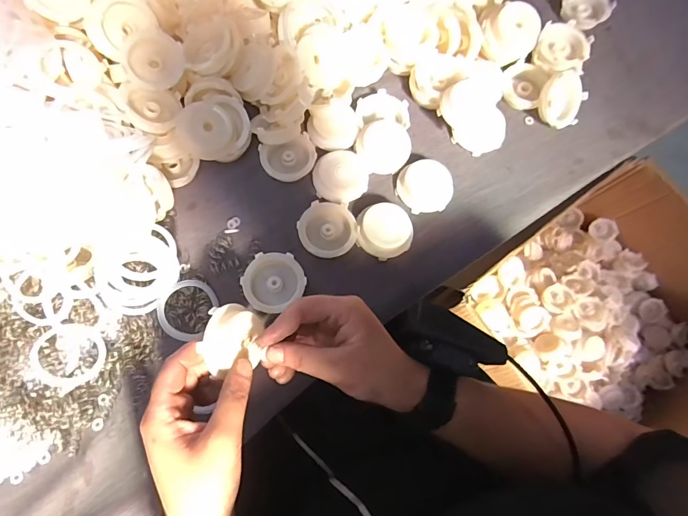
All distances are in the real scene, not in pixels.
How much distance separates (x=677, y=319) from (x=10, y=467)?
123.1 cm

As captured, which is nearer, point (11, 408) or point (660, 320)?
point (11, 408)

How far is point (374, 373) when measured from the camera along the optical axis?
267mm

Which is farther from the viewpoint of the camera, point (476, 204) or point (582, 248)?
point (582, 248)

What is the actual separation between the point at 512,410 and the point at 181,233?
0.316 m

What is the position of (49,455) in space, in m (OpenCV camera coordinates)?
(-0.245, 0.164, 0.303)

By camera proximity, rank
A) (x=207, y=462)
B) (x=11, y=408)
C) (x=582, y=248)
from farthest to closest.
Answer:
(x=582, y=248) > (x=11, y=408) > (x=207, y=462)

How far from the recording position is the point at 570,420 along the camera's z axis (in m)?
0.314

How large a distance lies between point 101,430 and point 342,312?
0.765 ft

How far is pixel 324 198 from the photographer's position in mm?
383

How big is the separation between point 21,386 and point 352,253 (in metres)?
0.304

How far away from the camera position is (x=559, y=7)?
492mm

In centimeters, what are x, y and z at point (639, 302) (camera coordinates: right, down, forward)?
(65.7, 10.1, 93.7)

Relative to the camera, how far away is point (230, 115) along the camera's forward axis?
37.0 centimetres

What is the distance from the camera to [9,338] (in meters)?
0.304

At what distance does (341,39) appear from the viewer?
41.9 centimetres

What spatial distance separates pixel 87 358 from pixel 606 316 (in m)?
0.882

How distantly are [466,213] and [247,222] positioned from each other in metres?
0.217

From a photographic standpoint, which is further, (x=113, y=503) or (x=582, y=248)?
(x=582, y=248)

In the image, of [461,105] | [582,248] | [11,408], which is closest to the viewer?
[11,408]

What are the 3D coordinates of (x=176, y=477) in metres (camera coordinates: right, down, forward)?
(-0.100, 0.130, 0.223)

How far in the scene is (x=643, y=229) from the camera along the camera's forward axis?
90.6 centimetres

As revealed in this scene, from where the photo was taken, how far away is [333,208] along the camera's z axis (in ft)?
1.219
